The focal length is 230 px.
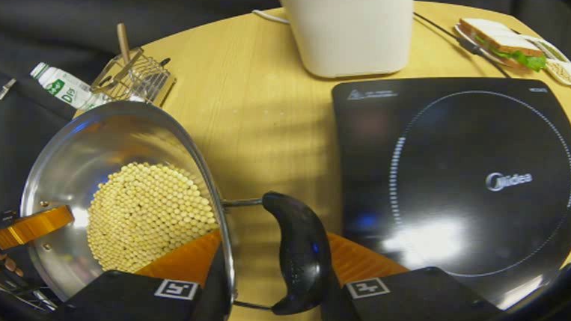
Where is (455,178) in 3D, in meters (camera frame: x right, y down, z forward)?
(0.133, 0.016, 0.134)

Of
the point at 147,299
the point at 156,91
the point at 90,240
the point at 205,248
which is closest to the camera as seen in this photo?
the point at 147,299

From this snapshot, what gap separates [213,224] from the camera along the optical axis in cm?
17.0

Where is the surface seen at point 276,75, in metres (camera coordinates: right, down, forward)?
(-0.010, -0.126, 0.276)

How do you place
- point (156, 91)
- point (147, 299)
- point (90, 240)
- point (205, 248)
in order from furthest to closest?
point (156, 91), point (90, 240), point (205, 248), point (147, 299)

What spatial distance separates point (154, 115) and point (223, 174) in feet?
0.381

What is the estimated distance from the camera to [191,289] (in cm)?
6.5

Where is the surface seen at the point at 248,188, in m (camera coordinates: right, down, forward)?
(-0.036, 0.031, 0.224)

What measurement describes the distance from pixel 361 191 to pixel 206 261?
11.3 cm

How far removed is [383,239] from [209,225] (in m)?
0.133

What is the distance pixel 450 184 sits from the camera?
13.4cm

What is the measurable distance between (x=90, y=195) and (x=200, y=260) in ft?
0.655

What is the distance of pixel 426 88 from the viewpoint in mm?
172

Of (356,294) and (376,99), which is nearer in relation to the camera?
(356,294)

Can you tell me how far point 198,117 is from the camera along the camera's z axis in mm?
282

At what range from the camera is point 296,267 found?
0.092 m

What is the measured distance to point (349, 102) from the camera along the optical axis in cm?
18.7

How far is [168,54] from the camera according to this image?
0.393 metres

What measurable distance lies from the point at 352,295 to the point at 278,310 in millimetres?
48

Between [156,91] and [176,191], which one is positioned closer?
[176,191]

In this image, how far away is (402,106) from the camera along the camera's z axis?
17.1 centimetres

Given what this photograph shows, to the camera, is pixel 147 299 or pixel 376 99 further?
pixel 376 99

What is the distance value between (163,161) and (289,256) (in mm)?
158
